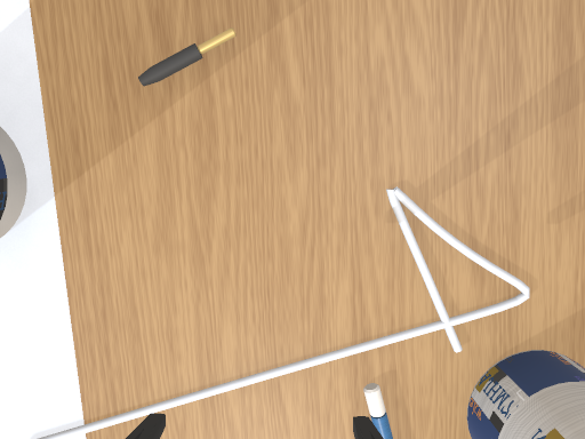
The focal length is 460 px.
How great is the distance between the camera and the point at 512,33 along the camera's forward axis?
0.677 feet

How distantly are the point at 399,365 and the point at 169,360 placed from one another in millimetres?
115

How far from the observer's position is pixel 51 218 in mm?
217

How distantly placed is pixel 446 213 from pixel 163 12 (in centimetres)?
15.9

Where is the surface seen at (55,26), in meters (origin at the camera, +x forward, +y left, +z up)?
(0.204, 0.106, 0.086)

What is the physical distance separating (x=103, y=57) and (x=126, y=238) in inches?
3.27

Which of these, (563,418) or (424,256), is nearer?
(563,418)

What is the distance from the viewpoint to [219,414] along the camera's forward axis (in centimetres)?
23.1

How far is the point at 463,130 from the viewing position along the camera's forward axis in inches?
8.36

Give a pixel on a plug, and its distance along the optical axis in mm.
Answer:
(183, 58), 200 mm

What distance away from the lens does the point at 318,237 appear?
21.9cm

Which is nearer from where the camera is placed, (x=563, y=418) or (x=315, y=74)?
(x=563, y=418)

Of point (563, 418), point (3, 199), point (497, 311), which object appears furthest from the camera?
point (497, 311)

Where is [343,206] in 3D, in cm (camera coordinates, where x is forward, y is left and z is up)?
(21.7, -2.4, 0.6)

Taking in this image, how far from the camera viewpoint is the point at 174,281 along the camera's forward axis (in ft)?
0.725

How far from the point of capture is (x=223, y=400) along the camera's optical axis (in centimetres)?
23.0

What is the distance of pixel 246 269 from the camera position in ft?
0.724

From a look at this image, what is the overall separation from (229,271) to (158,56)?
104 mm
